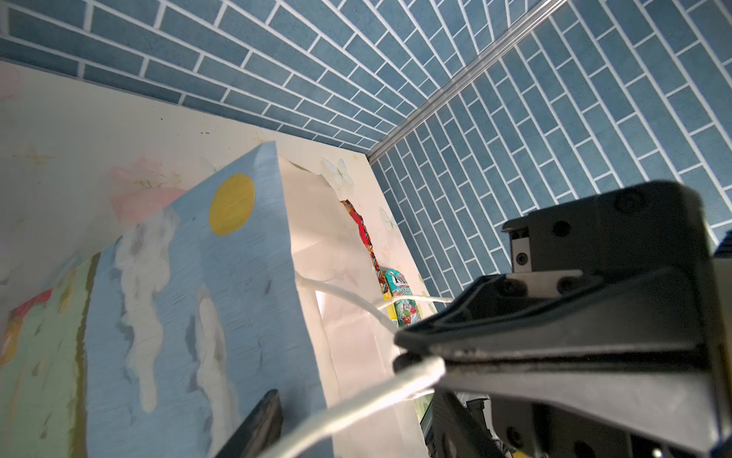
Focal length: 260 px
Q1. the depth at the point at (181,91)?
A: 60.3 cm B: 42.2 cm
A1. B

Q2. how much further is the point at (389,75) than the point at (261,104) from the cam
A: 10.1 cm B: 6.1 cm
A2. A

Q3. Compare the point at (604,150) with the point at (478,168): which one is closer to the camera?
A: the point at (478,168) B: the point at (604,150)
A3. B

Q4. Can you tell how far the point at (510,121) is from the camera?
A: 71.1 cm B: 136.2 cm
A4. A

